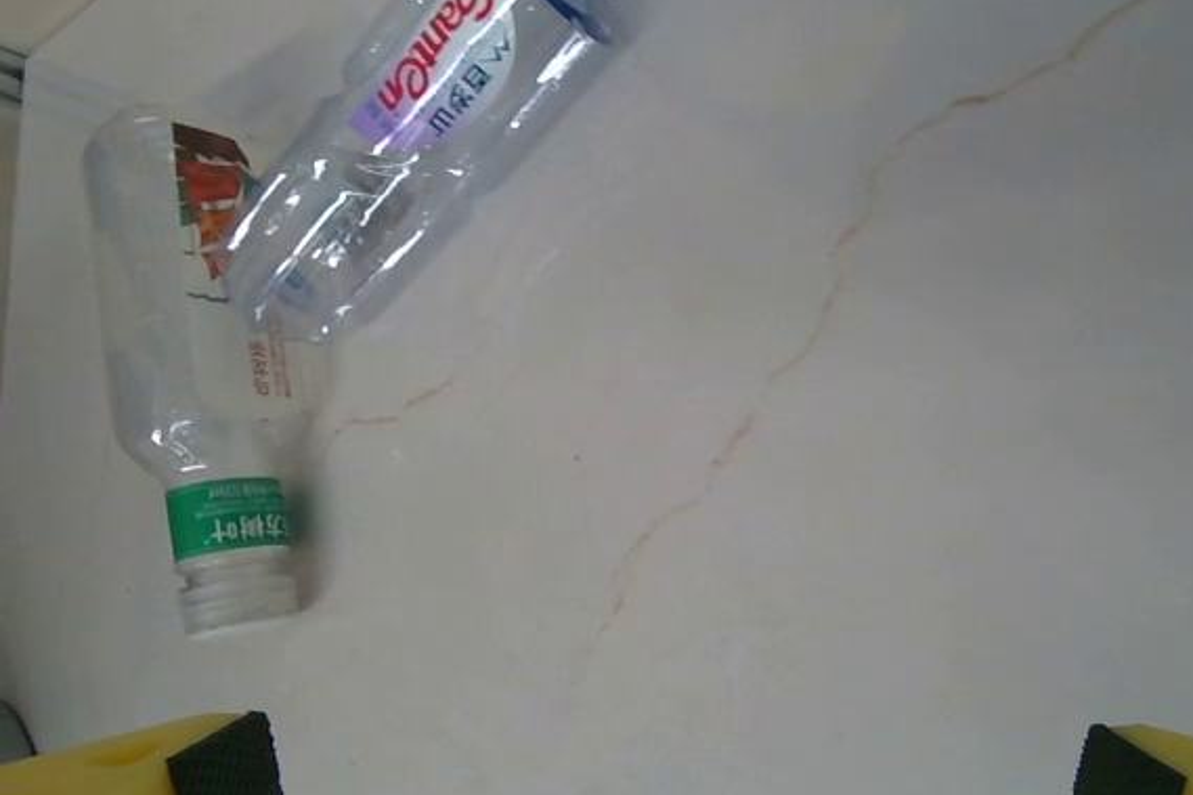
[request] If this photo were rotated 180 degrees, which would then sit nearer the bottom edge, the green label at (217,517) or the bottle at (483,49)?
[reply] The bottle
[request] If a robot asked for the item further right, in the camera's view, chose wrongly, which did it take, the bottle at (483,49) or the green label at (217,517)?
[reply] The green label
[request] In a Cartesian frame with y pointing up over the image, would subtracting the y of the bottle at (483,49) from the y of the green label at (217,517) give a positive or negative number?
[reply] Negative
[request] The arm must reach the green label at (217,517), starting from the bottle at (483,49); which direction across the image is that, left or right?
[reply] Left
